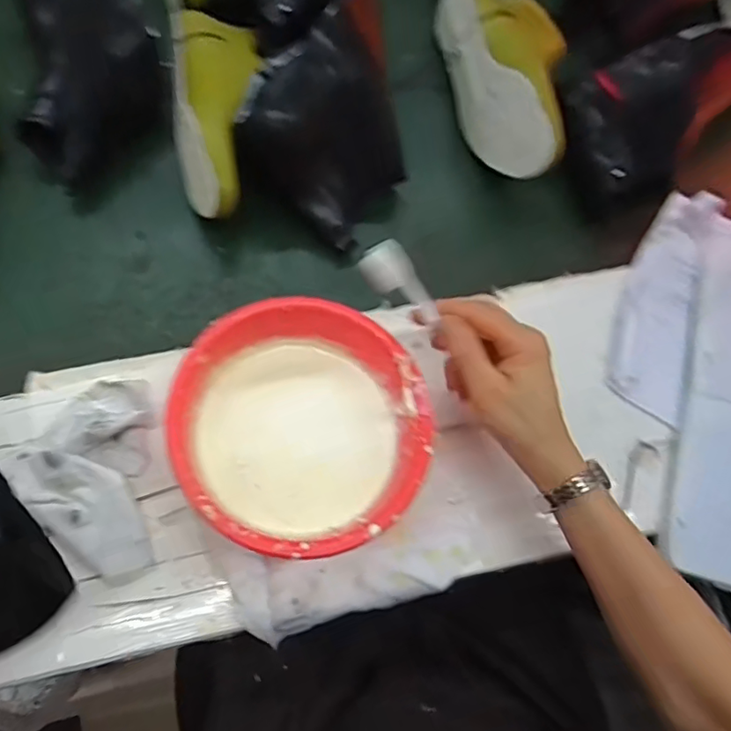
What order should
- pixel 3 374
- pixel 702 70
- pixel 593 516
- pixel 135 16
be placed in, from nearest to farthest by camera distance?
1. pixel 593 516
2. pixel 3 374
3. pixel 135 16
4. pixel 702 70

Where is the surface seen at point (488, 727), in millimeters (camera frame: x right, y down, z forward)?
(96, 290, 424)

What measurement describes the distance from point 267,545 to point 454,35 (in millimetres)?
576

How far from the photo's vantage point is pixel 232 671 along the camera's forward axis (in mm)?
458

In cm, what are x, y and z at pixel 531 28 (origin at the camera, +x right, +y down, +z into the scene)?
(15.3, -32.4, 65.7)

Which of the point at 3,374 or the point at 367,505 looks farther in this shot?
the point at 3,374

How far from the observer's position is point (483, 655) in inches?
19.03

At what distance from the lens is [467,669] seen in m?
0.47

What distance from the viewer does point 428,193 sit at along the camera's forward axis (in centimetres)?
62.3

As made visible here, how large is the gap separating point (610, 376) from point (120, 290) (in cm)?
47.2

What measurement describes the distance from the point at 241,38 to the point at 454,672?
0.65 metres

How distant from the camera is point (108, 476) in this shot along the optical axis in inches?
16.09

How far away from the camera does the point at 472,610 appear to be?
0.52 m

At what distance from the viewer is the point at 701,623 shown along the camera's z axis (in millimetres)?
382

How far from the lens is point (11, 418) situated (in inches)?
16.69

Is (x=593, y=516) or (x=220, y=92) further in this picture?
(x=220, y=92)

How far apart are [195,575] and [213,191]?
342mm

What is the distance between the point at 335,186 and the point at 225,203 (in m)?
0.11

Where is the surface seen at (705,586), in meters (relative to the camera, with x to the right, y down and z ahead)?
(0.284, 0.194, 0.503)

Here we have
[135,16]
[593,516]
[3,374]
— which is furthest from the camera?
[135,16]

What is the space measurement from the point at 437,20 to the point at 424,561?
1.936 ft

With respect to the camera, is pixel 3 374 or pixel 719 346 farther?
pixel 719 346

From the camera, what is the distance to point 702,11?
76.9 centimetres
